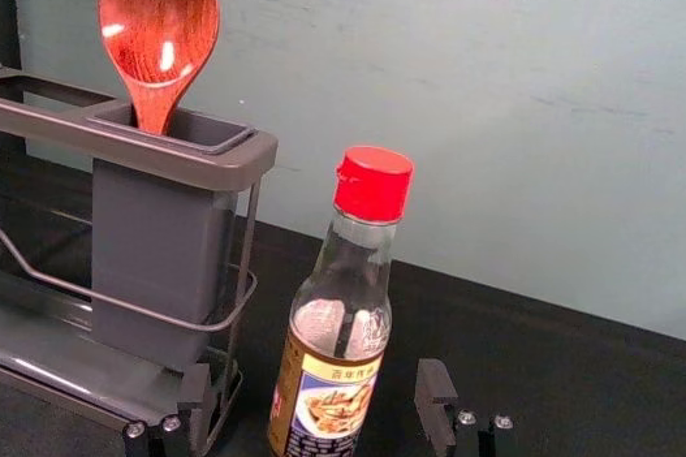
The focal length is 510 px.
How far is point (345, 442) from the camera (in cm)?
24.1
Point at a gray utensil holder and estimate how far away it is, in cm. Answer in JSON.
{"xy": [163, 233], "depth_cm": 22.8}
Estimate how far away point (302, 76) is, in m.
0.764
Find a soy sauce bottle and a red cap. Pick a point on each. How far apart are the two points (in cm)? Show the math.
Soy sauce bottle: pixel (341, 318), depth ≈ 21.9 cm
Red cap: pixel (374, 175), depth ≈ 19.6 cm
Difference in the image plane ≈ 6.1 cm
Depth difference = 21.9 − 19.6 = 2.3 cm
Total distance = √(difference in the image plane² + depth difference²) = √(6.1² + 2.3²) = 6.5 cm
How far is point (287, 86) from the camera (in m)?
0.776
